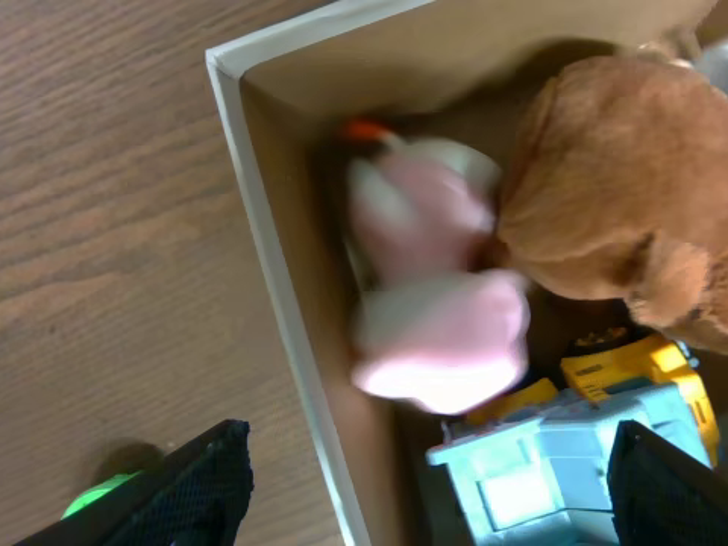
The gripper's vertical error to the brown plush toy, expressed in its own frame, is 0.03 m up.
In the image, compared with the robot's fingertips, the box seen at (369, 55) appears higher.
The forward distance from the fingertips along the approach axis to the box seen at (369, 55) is 0.10 m.
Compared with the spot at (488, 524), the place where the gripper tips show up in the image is higher.
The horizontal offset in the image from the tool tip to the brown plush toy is 0.07 m to the right.
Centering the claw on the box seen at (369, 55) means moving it 0.02 m to the left and 0.07 m up.
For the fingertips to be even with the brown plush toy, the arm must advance 0.06 m.
